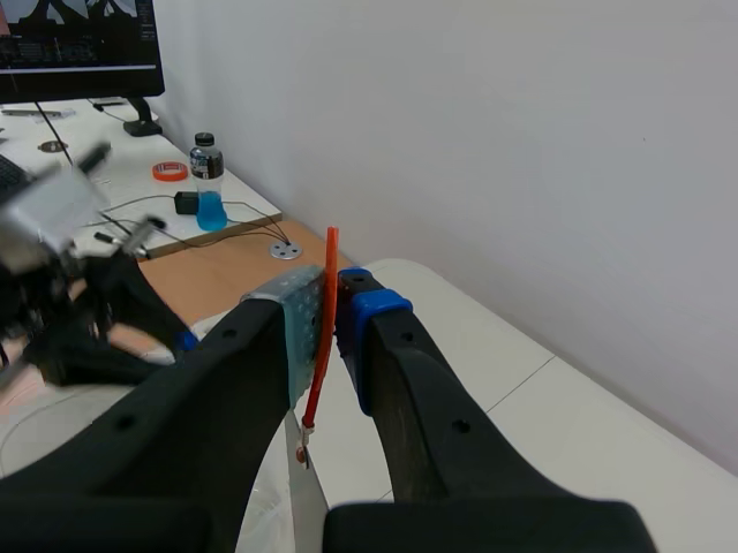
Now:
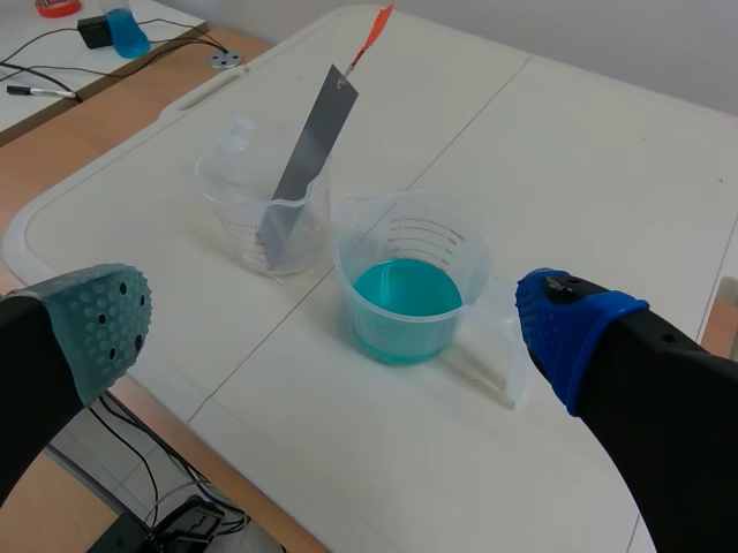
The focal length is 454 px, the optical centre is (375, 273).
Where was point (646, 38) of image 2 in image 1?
[672, 358]
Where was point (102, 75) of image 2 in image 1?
[176, 240]
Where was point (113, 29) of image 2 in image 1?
[201, 206]
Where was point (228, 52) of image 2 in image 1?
[290, 245]
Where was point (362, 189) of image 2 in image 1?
[345, 474]
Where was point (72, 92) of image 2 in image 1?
[144, 250]
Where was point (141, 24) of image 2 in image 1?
[226, 203]
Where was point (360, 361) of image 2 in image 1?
out of view
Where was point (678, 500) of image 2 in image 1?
on the gripper
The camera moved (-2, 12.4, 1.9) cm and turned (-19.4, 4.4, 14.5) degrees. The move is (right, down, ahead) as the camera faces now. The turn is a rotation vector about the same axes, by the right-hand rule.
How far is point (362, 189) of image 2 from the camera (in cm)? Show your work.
In image 1: (345, 474)
Lens distortion: small
Without the rotation = (345, 474) rotated by (19.4, -4.4, -14.5) degrees = (343, 316)
Shift in y = 316 - 189 = 127 px
Pixels from centre = 316 - 273 = 43 px
Depth = (focal length × move down - pixels from centre × move ahead) / shift = (454 × 12.4 - 43 × 1.9) / 127 = (5629.6 - 81.7) / 127 = 5547.9 / 127 = 43.7 cm
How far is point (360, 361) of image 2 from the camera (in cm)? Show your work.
In image 1: out of view, so can't triangulate
Depth ≈ 32.7 cm
